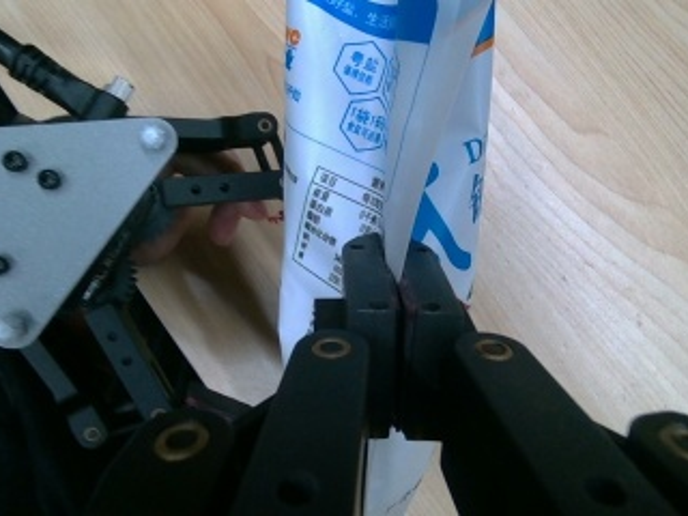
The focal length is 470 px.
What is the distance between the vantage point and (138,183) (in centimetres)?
13.6

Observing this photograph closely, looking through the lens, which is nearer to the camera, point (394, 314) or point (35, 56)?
point (394, 314)

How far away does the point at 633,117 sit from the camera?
0.873 ft

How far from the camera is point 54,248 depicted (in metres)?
0.126

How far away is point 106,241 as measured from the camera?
0.135m

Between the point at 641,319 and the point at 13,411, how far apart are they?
35.6 centimetres

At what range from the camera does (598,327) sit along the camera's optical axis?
0.257m

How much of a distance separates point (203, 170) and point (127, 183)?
2.03 inches

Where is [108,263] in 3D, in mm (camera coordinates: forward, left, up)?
(152, 77, -2)

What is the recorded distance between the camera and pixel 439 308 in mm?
81

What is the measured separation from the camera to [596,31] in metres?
0.271

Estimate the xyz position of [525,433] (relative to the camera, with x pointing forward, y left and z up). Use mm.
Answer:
(56, -22, -21)

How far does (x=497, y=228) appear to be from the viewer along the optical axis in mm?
264

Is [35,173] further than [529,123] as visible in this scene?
No

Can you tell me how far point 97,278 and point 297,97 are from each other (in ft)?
0.290

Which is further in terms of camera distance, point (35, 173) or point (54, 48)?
point (54, 48)

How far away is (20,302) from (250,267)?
5.79 inches
